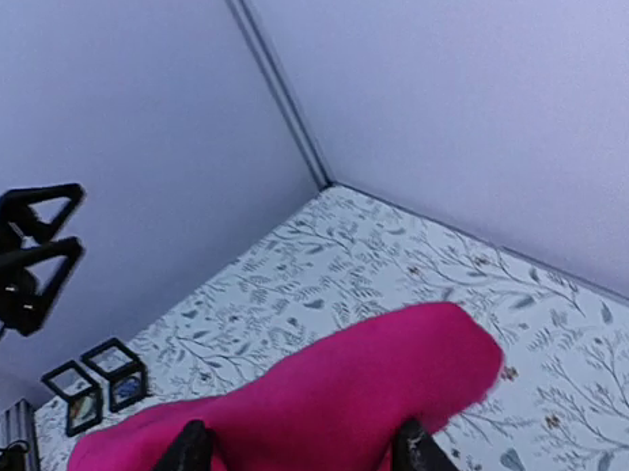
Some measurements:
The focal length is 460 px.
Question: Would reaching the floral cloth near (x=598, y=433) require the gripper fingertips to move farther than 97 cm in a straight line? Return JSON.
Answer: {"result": false}

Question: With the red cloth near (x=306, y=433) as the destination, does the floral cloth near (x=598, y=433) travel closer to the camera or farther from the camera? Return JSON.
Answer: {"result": "closer"}

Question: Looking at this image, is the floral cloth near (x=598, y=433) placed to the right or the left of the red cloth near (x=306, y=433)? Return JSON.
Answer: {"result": "right"}

